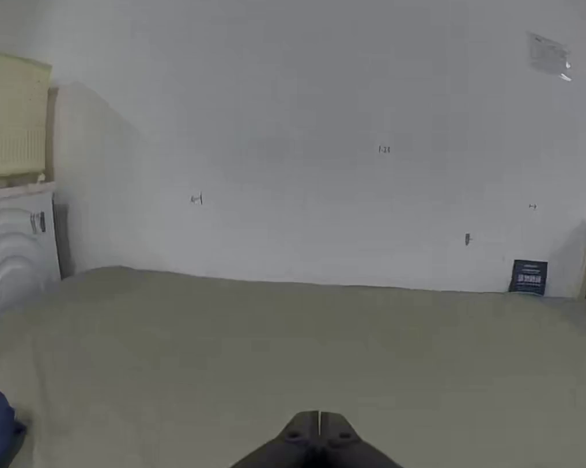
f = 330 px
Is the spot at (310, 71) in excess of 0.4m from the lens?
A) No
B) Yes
B
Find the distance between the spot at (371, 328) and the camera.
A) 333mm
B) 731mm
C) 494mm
B
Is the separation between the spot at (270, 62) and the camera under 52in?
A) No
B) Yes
B
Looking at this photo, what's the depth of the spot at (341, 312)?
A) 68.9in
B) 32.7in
B
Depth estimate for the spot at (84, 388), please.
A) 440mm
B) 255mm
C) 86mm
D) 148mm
A
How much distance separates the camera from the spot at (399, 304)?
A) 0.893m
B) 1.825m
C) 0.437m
A
